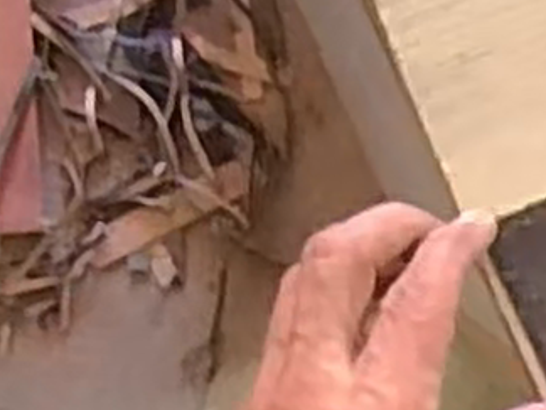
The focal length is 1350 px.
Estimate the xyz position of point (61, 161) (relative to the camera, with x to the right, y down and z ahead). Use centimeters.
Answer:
(-18.8, -3.9, 119.6)

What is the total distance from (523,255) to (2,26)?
844mm

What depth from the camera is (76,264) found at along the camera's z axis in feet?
3.928

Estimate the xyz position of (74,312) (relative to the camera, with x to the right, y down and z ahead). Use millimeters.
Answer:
(-177, 97, 1201)

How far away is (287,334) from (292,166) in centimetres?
82.0

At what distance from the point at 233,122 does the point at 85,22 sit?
161 mm

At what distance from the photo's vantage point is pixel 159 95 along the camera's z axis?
47.10 inches

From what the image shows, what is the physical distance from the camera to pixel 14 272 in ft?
3.918

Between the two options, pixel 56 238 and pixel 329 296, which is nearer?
pixel 329 296

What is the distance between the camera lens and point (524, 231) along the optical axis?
429 millimetres

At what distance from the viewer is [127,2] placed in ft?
3.953

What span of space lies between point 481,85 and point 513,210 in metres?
0.040

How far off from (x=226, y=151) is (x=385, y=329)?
814mm

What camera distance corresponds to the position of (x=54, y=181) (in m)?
1.194

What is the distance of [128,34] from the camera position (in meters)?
1.201

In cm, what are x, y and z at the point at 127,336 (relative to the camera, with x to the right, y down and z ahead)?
(-13.1, 11.8, 121.2)

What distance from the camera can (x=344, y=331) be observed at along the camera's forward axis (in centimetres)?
39.9

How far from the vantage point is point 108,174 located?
3.935ft

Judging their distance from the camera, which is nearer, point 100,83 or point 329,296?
point 329,296

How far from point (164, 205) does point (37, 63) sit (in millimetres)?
170
